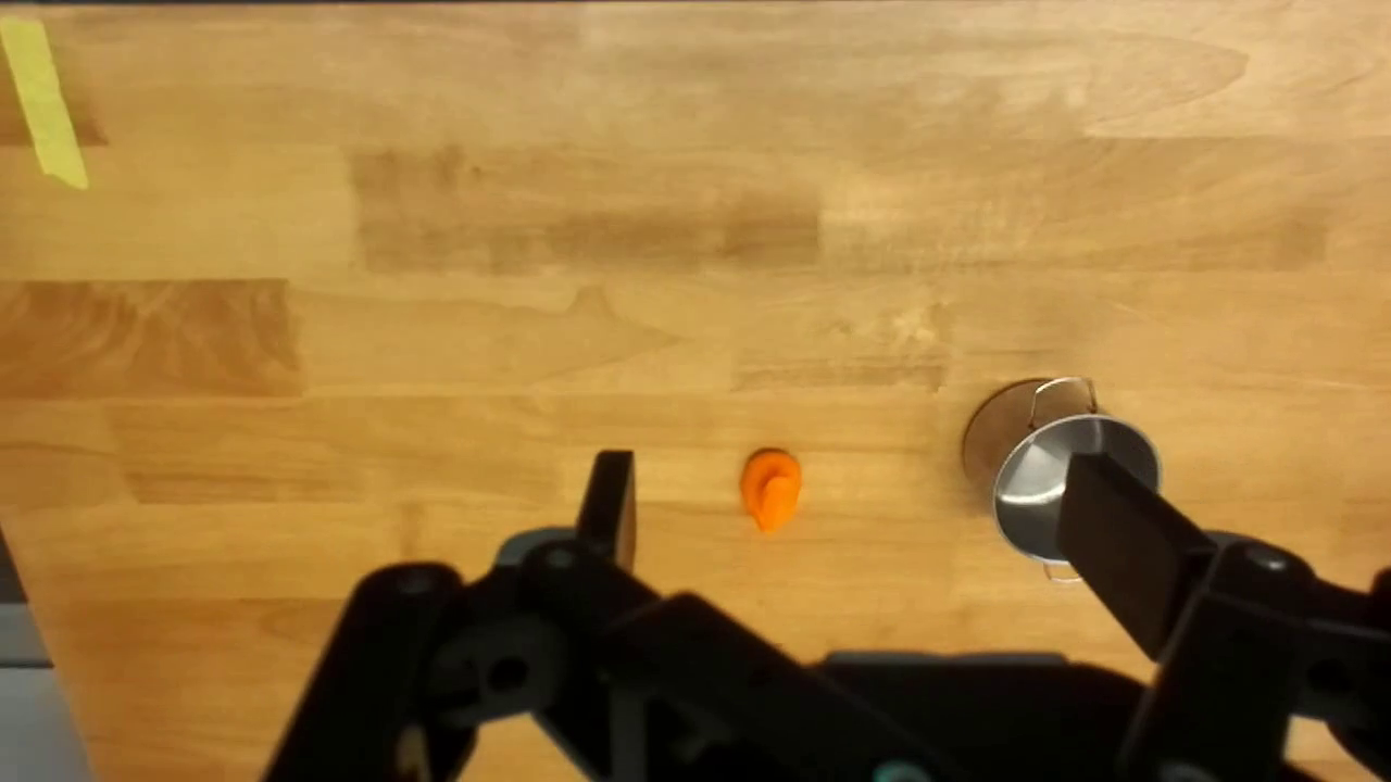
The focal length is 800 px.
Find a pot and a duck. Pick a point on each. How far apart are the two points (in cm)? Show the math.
Pot: at (1027, 479), depth: about 51.8 cm
Duck: at (772, 492), depth: about 48.7 cm
Difference in the image plane: about 16.9 cm
Depth difference = 51.8 - 48.7 = 3.1 cm
Distance = sqrt(difference in the image plane^2 + depth difference^2) = sqrt(16.9^2 + 3.1^2) = 17.2 cm
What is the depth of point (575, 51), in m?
0.435
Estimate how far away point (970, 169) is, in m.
0.455
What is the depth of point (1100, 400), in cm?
50.5
